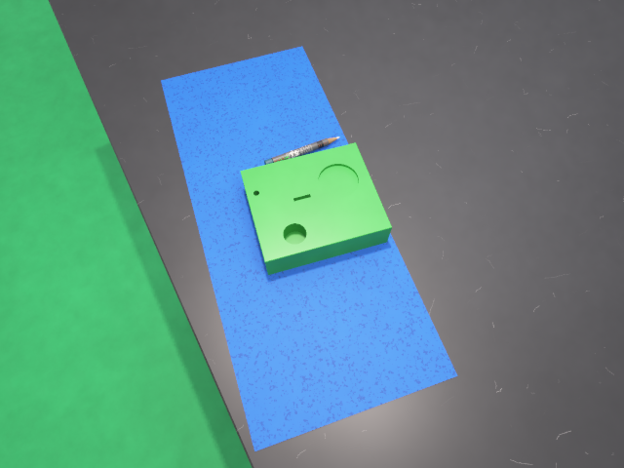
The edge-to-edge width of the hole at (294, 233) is 3 cm.
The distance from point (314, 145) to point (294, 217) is 13 cm.
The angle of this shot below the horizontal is 63 deg.
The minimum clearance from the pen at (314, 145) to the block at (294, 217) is 2 cm.
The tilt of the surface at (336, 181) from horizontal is 0 deg.
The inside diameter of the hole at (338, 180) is 5 cm.
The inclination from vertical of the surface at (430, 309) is 87 deg.
